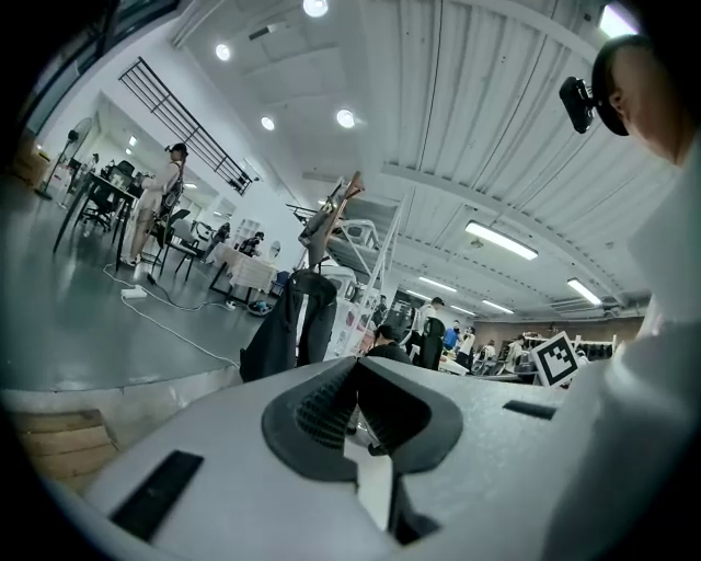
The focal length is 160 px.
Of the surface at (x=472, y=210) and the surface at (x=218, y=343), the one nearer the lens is the surface at (x=218, y=343).
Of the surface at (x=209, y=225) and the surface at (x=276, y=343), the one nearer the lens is the surface at (x=276, y=343).
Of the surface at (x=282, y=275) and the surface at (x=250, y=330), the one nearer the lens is the surface at (x=250, y=330).
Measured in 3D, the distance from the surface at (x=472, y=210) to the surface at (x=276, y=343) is 2.82 meters.
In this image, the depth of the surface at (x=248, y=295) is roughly 2.39 meters.
